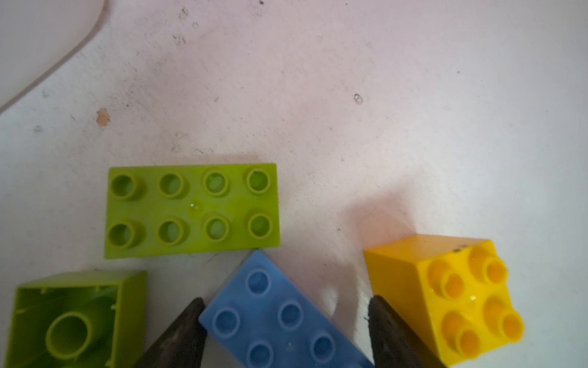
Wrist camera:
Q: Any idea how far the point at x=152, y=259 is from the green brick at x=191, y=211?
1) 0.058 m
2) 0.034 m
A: 2
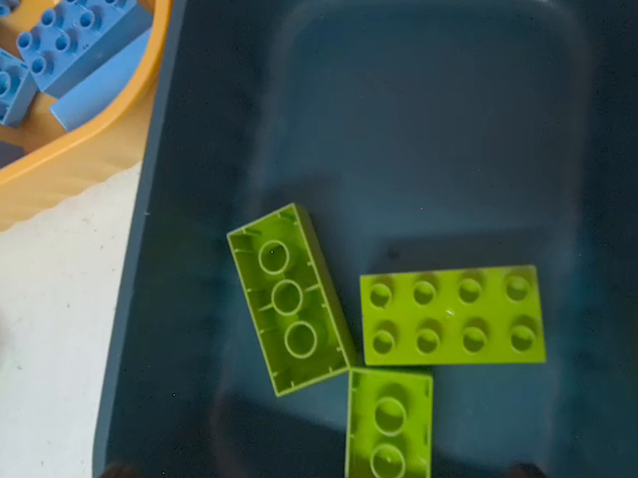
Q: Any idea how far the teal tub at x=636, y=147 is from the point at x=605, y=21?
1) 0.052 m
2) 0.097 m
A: 1
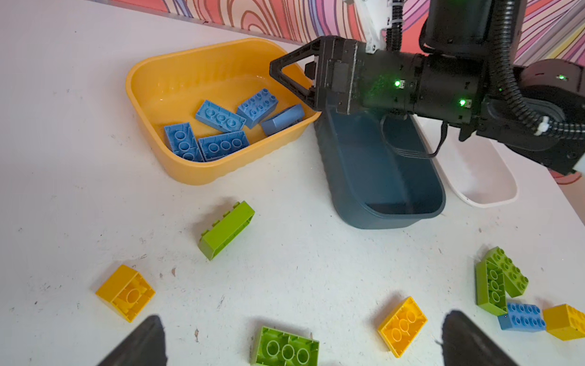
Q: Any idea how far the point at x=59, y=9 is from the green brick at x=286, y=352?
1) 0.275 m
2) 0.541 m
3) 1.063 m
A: 2
